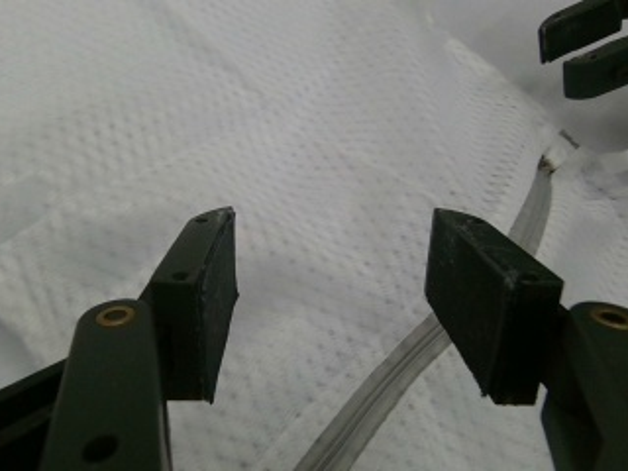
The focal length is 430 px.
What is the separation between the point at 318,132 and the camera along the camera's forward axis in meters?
0.205

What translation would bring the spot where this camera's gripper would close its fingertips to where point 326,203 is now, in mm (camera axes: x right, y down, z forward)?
(2, -16, 77)

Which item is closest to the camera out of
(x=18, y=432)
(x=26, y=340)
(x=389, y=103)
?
(x=18, y=432)

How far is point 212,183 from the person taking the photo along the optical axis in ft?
0.575

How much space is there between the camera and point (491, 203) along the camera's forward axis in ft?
0.728

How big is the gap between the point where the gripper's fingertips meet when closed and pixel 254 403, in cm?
6.9

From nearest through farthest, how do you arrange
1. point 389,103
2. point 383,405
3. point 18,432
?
point 18,432, point 383,405, point 389,103

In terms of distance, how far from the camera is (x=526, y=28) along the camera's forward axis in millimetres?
305

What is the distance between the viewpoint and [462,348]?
91 millimetres

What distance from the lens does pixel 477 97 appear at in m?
0.253

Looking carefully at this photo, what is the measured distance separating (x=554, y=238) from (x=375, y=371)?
0.419 feet

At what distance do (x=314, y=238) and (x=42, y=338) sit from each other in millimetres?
105

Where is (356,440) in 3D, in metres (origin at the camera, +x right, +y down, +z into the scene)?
(0.015, 0.073, 0.151)

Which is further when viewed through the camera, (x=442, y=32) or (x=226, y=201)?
(x=442, y=32)

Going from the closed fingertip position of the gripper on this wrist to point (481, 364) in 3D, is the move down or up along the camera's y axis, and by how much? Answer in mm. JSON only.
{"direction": "down", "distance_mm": 22}

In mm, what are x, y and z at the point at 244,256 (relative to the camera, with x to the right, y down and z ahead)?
(-28, 8, 166)

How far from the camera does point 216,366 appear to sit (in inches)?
3.45

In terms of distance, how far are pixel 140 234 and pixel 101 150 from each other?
4.0 centimetres

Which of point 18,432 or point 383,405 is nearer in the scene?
point 18,432

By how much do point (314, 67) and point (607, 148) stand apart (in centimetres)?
19.3

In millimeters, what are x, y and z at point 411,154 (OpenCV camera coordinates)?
(48, -41, 216)

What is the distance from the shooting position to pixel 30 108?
162mm

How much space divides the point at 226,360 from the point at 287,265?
4.4 centimetres

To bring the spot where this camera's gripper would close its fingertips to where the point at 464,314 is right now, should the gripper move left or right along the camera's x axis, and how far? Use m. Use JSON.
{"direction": "right", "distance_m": 0.027}

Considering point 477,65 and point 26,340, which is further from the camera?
point 477,65

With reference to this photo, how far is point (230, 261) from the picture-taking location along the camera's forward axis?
0.339ft

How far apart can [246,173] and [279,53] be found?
77 mm
